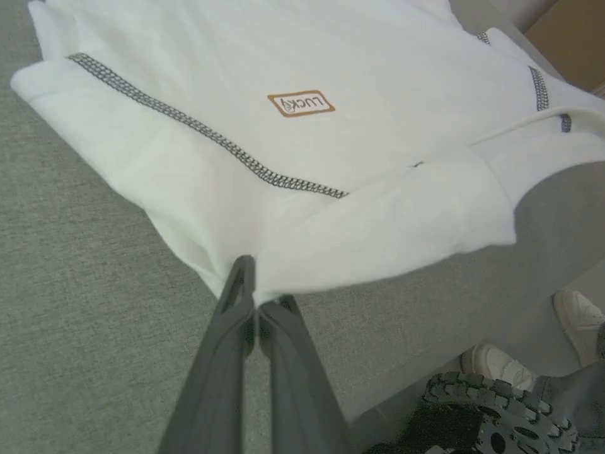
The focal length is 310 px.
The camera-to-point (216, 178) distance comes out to 15 cm.
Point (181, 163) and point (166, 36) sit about 10 cm from each other.
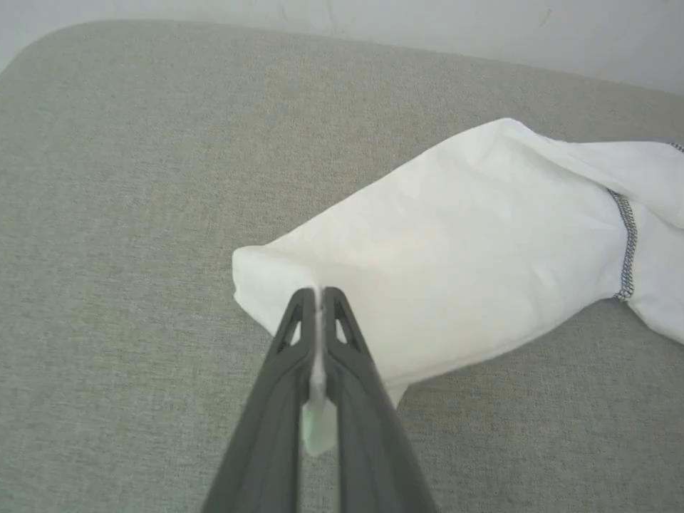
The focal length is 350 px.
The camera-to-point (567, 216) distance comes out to 22 cm.
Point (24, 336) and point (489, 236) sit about 26 cm from each other.
